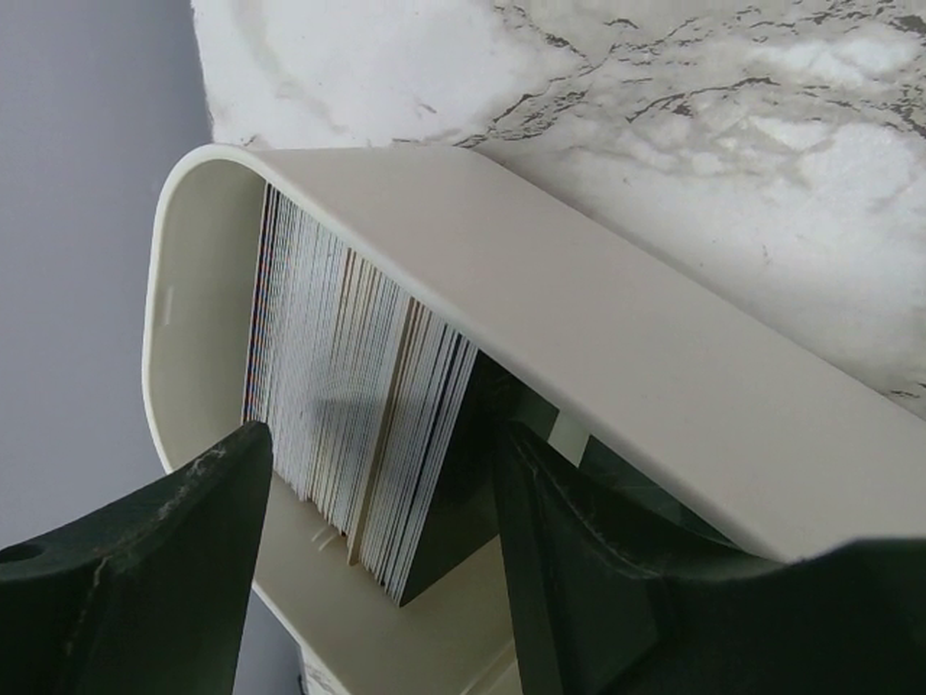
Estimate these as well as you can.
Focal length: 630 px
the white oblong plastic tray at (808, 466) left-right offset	Right: 6.9 cm.
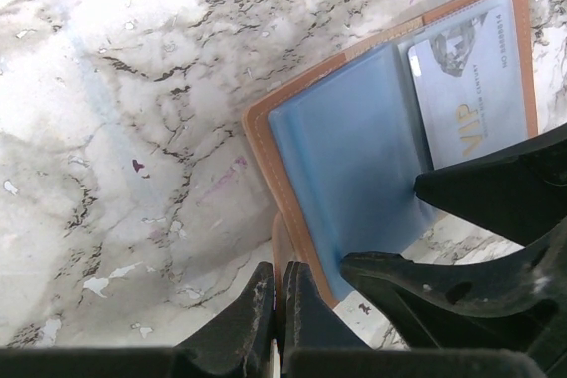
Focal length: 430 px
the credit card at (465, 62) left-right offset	Right: 8.4 cm.
